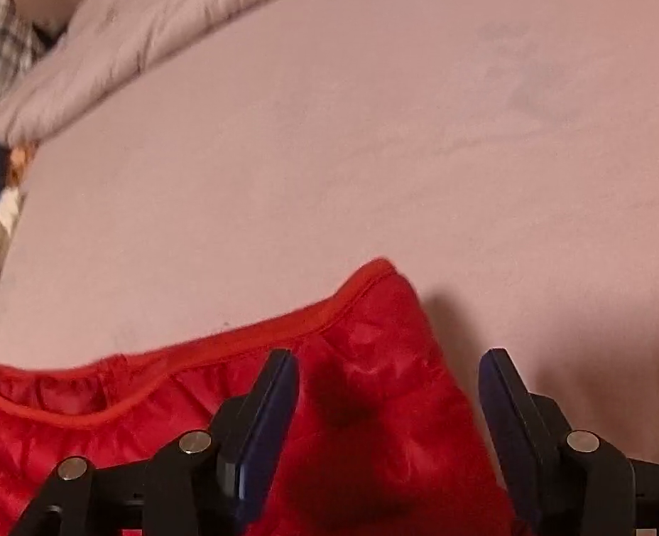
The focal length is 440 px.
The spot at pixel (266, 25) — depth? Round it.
47 centimetres.
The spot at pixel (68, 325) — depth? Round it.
38 centimetres.
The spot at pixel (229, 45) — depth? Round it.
49 centimetres.
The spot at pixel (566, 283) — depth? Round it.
18 centimetres.
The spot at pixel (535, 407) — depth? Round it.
8 centimetres.
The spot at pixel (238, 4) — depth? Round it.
51 centimetres.
